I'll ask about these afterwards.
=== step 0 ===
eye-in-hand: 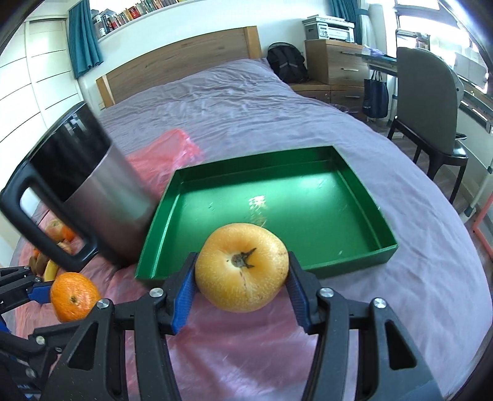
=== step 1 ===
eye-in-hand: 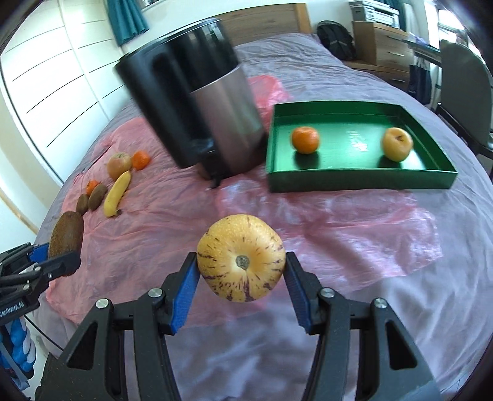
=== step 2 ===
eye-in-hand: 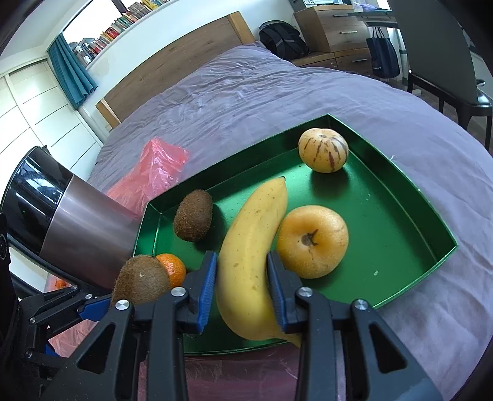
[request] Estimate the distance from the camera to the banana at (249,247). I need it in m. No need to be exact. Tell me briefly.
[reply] Close to 0.11 meters.
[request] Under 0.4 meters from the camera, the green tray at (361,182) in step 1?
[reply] yes
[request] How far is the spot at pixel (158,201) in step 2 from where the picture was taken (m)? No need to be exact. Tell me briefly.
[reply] That's 0.27 meters.
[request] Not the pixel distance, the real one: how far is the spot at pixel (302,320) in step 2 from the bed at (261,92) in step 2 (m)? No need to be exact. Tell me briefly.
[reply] Estimated: 0.54 meters.
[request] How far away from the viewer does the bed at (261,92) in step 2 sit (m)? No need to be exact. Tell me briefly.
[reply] Roughly 0.46 meters from the viewpoint.
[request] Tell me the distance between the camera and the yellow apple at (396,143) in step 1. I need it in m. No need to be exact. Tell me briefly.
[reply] Maybe 0.19 meters.
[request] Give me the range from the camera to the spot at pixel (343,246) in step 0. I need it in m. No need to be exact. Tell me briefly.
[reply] Looks like 0.20 meters.
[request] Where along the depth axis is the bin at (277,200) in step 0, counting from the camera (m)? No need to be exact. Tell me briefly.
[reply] 0.27 meters.
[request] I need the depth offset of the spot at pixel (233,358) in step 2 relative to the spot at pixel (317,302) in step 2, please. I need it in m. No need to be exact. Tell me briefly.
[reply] Roughly 0.04 meters farther from the camera.
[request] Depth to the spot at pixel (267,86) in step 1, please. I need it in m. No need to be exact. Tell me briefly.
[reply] 0.35 meters or so.
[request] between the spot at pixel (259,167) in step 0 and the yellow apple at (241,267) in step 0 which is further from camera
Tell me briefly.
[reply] It would be the spot at pixel (259,167) in step 0.
